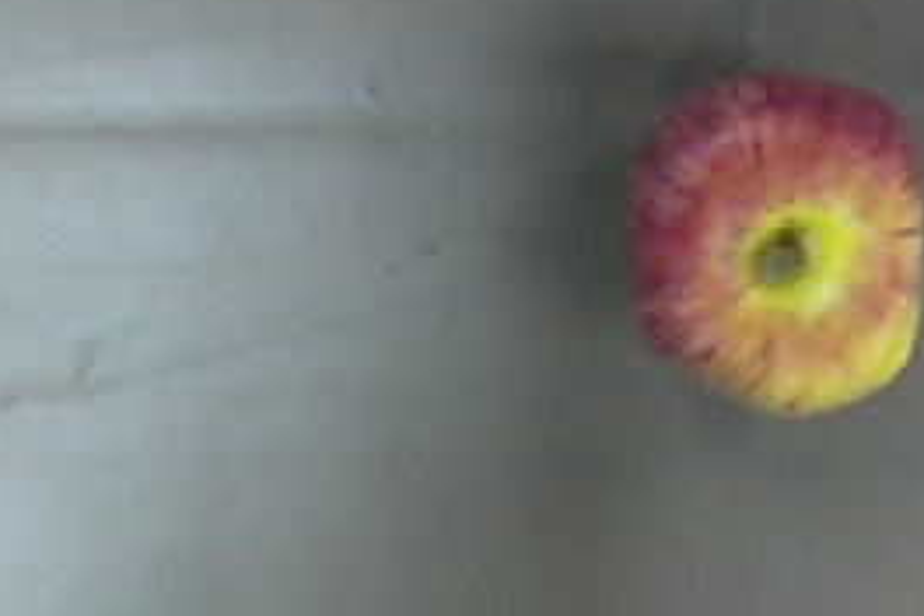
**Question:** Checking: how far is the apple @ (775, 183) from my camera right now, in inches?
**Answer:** 12.1 inches

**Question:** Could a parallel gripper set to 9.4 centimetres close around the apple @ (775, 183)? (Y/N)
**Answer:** Y

